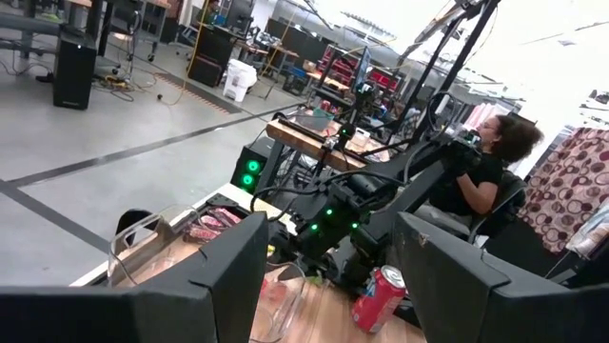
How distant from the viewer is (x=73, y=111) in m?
2.799

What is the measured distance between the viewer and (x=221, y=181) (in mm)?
2787

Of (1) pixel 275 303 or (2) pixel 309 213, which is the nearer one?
(2) pixel 309 213

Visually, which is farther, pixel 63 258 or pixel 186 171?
pixel 186 171

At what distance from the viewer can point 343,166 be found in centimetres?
169.3

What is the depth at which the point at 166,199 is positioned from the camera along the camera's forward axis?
2219 mm

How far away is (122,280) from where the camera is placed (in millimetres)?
470

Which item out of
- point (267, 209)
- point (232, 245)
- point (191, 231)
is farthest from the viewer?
point (267, 209)

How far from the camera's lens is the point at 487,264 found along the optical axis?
6.8cm

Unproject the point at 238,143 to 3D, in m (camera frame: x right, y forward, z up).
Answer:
(-0.830, 3.761, 0.373)

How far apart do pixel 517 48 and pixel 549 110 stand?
1011 mm

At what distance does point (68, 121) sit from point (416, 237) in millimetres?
3298

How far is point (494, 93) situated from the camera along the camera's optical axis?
465.7 centimetres

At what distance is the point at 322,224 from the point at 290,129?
4.342 feet

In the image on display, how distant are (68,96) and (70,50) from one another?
0.410 meters

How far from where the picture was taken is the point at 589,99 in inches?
160.55

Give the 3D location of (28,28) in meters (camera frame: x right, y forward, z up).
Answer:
(-2.600, 2.855, 1.362)

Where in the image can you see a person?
[490, 156]
